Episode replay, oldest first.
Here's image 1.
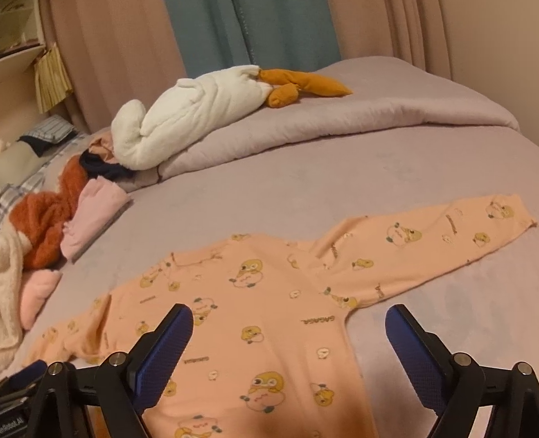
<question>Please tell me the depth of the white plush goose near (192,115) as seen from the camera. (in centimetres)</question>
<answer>Maybe 60.4 centimetres.</answer>
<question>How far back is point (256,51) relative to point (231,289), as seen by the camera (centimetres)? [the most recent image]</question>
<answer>Approximately 76.8 centimetres.</answer>
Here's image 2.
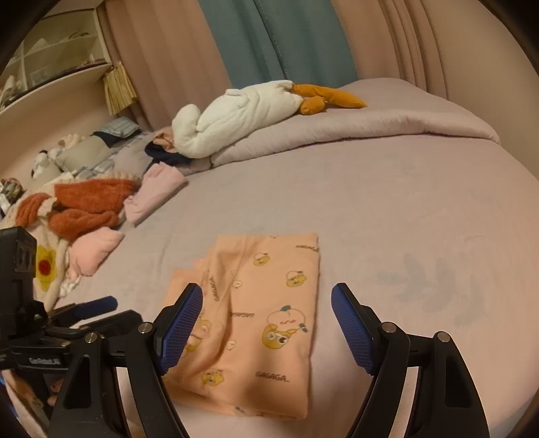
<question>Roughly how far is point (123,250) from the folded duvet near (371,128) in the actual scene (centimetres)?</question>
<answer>It's about 78.5 centimetres.</answer>
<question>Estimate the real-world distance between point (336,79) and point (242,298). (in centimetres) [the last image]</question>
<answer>Straight line: 128.8 centimetres.</answer>
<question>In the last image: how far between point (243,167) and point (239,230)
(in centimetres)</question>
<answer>Close to 30.5 centimetres.</answer>
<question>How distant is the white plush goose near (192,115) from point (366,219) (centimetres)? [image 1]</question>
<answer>About 50.9 centimetres, straight-line.</answer>
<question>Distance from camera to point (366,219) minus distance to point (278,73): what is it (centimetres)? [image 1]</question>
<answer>Around -37.9 centimetres, I think.</answer>
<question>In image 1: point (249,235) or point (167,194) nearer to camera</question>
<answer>Going with point (249,235).</answer>
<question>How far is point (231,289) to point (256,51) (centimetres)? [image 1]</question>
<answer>Best guess: 120.0 centimetres.</answer>
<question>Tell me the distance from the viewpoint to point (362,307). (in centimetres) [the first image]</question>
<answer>Roughly 23.4 centimetres from the viewpoint.</answer>
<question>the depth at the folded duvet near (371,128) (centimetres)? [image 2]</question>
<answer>About 48.2 centimetres from the camera.</answer>
